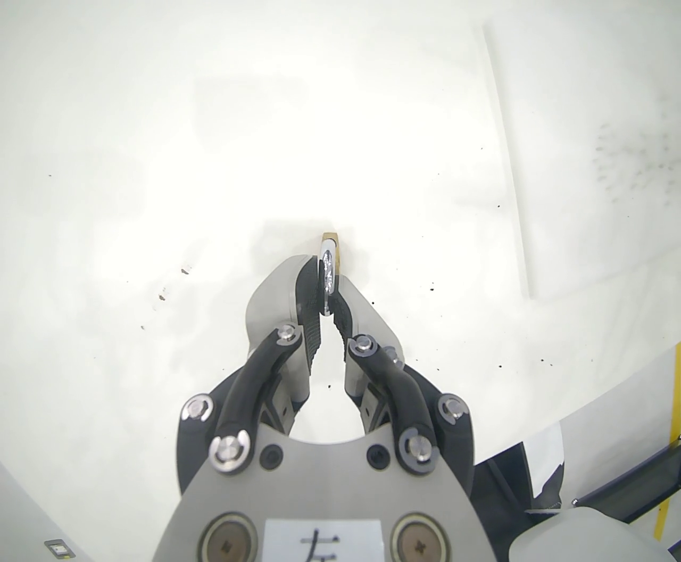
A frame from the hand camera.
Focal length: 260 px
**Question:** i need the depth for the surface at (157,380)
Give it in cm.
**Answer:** Approx. 17.8 centimeters

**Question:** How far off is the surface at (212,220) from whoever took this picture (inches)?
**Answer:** Approx. 6.3 inches

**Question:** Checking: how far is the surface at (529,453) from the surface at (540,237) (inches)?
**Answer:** Approx. 28.0 inches

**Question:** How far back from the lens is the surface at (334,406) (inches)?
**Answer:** Approx. 7.8 inches

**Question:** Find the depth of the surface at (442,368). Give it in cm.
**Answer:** Approx. 20.1 centimeters

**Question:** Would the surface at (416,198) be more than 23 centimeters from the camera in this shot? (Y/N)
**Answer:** N

